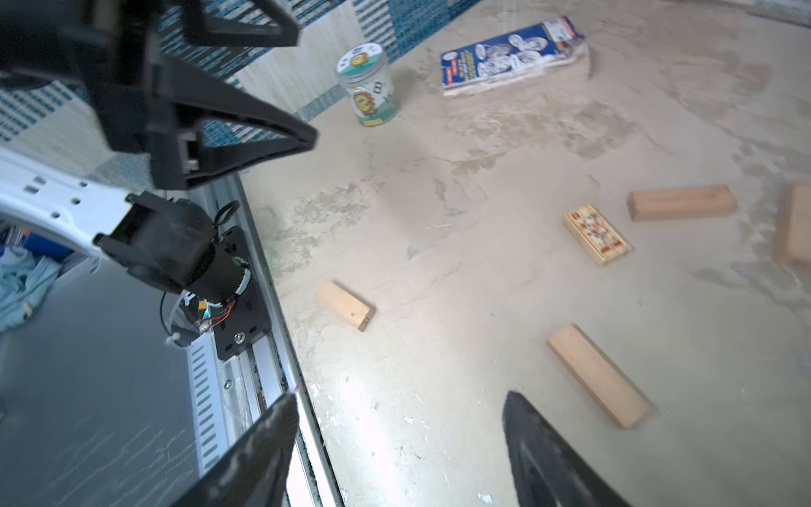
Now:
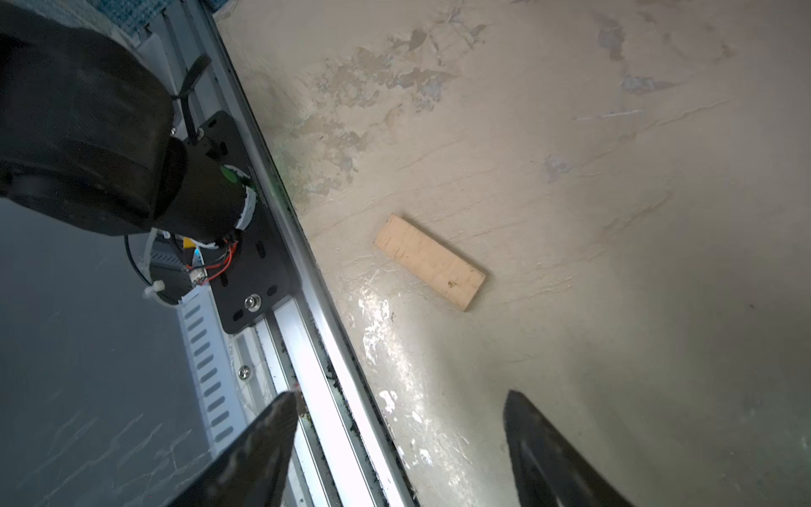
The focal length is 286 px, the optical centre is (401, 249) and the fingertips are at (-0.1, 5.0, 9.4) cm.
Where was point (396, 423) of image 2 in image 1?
[318, 403]
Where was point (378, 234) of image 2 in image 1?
[318, 291]
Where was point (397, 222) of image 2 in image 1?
[328, 283]
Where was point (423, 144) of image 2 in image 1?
[349, 242]
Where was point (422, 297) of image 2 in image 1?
[341, 326]
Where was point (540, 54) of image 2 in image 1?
[409, 197]
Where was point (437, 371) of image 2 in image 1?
[344, 367]
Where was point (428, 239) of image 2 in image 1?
[343, 291]
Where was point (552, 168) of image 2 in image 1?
[410, 252]
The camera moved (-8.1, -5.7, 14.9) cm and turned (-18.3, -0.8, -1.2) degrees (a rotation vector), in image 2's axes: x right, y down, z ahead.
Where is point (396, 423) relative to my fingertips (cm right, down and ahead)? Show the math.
Same point in image 1: (318, 403)
Lens distortion: small
Without the rotation = (318, 403) rotated by (18.3, 0.8, 1.2) degrees = (329, 298)
Parallax in y = 298 - 423 = -125 px
Pixels from centre = 298 - 249 = 49 px
Depth = (focal length · move down - pixels from centre · move ahead) / parallax = (286 · (-5.7) - 49 · 14.9) / (-125) = (-1630.2 - 730.1) / (-125) = -2360.3 / (-125) = 18.9 cm
Right of the camera ≈ -0.3 cm
Down from the camera ≈ 10.8 cm
From the fingertips = (right, down, depth) - fingertips = (-0.3, 10.8, 18.9) - (-0.1, 5.0, 9.4) = (-0.2, 5.8, 9.5) cm
Between the fingers? no
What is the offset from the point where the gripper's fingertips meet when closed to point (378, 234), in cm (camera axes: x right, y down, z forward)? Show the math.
Same point in image 1: (318, 291)
Lens distortion: small
Without the rotation = (318, 291) rotated by (18.3, 0.8, 1.2) degrees = (322, 197)
Parallax in x = 322 - 378 = -56 px
Pixels from centre = 322 - 401 = -79 px
Depth = (focal length · move right - pixels from centre · move ahead) / parallax = (286 · (-8.1) - (-79) · 14.9) / (-56) = (-2316.6 - (-1177.1)) / (-56) = -1139.5 / (-56) = 20.3 cm
Right of the camera = (x - centre x) · depth / focal length = (378 - 401) · 20.3 / 286 = -1.6 cm
Down from the camera = (y - centre y) · depth / focal length = (234 - 249) · 20.3 / 286 = -1.1 cm
From the fingertips = (right, down, depth) - fingertips = (-1.6, -1.1, 20.3) - (-0.1, 5.0, 9.4) = (-1.5, -6.1, 10.9) cm
Between the fingers? no
